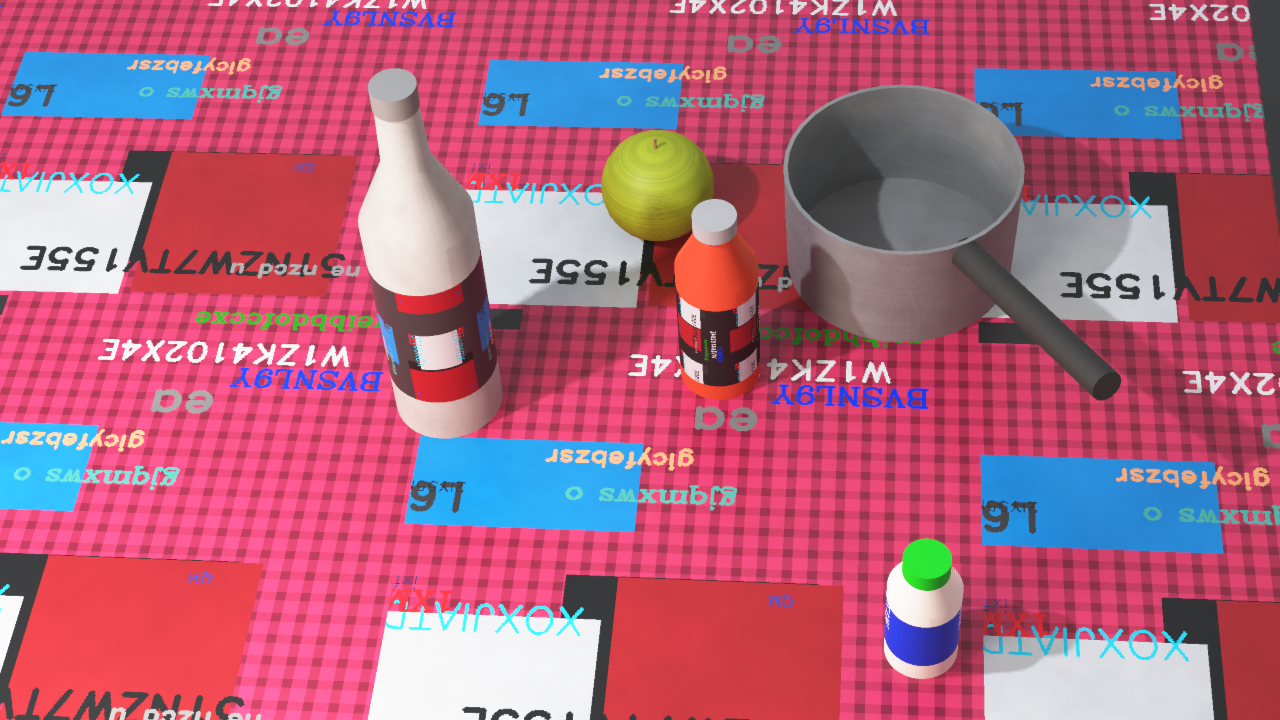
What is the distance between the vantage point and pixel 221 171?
1.78m

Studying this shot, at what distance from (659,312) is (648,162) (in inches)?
4.31

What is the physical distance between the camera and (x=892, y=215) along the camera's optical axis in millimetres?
1704

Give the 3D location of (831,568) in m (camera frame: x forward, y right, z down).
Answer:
(1.504, 0.127, 0.138)

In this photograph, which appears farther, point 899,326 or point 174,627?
point 899,326

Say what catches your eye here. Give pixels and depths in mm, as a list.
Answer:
- pot (916, 200): 1713 mm

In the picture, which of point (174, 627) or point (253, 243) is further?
point (253, 243)

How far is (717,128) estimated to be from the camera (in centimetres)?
178.0

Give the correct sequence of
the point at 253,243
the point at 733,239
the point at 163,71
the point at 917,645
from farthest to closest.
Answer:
the point at 163,71
the point at 253,243
the point at 733,239
the point at 917,645

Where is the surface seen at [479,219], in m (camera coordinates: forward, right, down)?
(1.730, -0.122, -0.107)

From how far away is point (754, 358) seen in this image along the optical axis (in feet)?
5.21

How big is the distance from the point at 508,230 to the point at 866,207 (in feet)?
0.89

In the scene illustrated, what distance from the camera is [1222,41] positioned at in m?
1.81

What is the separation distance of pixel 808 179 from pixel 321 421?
401mm

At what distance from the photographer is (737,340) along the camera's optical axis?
61.33 inches

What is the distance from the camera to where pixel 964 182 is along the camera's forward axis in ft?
5.59

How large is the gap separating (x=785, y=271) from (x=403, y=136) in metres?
0.38

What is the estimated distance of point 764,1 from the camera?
1874 millimetres
